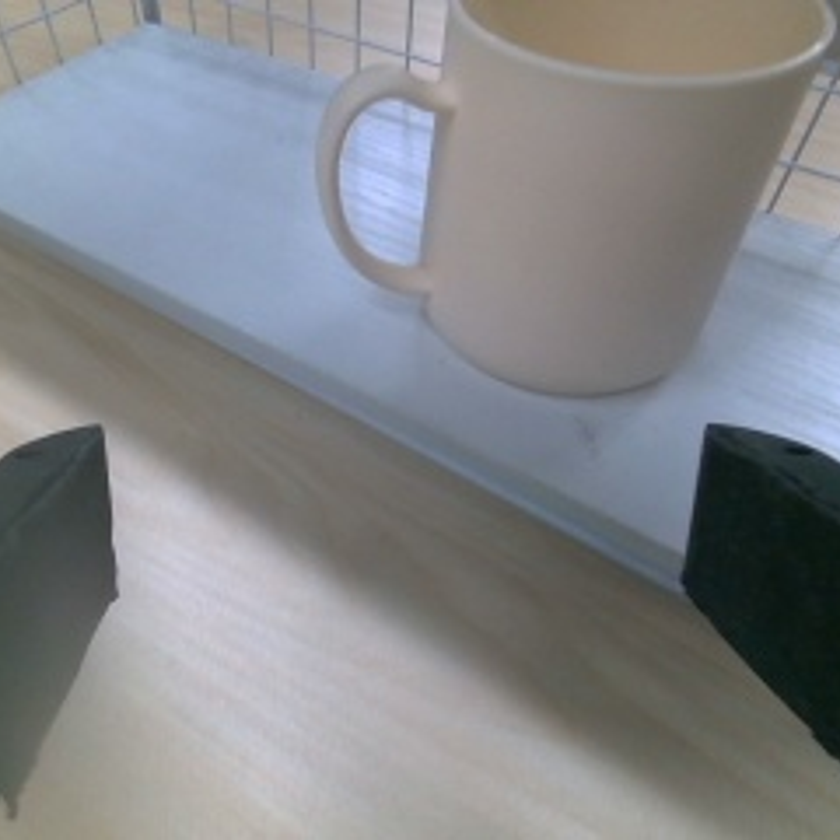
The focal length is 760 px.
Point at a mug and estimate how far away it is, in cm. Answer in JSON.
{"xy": [617, 173], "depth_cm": 15.8}
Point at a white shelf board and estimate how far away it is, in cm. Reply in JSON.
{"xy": [173, 159], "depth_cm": 30.0}
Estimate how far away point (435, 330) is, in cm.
23.2
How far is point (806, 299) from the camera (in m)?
0.24
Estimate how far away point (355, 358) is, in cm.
22.4
